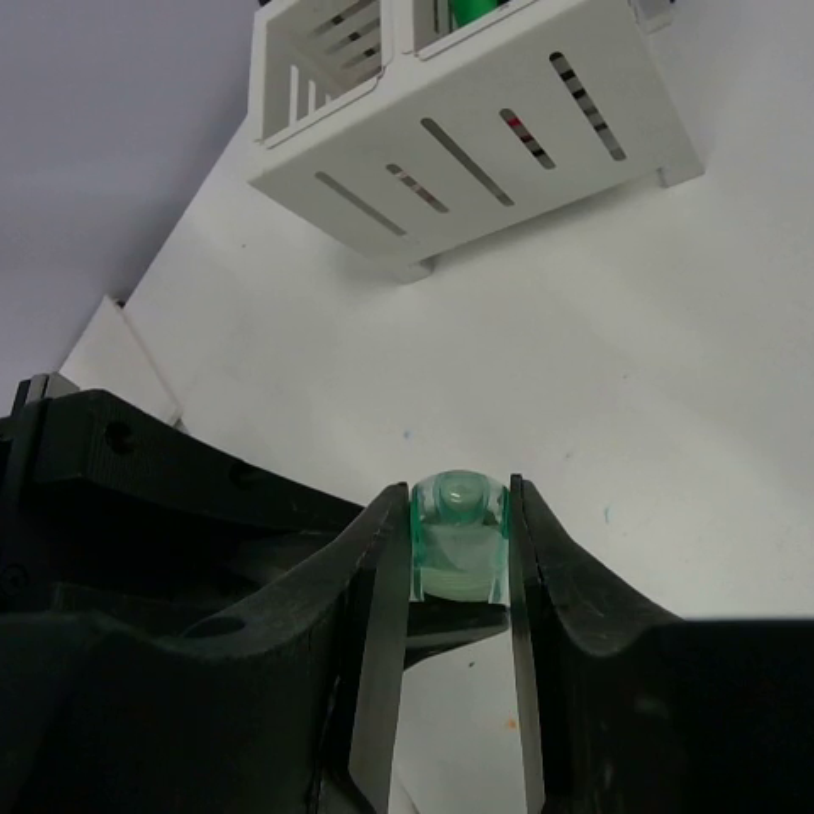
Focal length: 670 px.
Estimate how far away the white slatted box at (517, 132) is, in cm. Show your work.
Physical size ≈ 19.9 cm
Endpoints: (258, 132), (684, 132)
Size in the image = 684 − 258 = 426 px
Depth = focal length × physical size / size in the image = 670 × 19.9 / 426 = 31.3 cm
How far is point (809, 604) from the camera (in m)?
0.272
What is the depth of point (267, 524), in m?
0.165
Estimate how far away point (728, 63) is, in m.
0.341
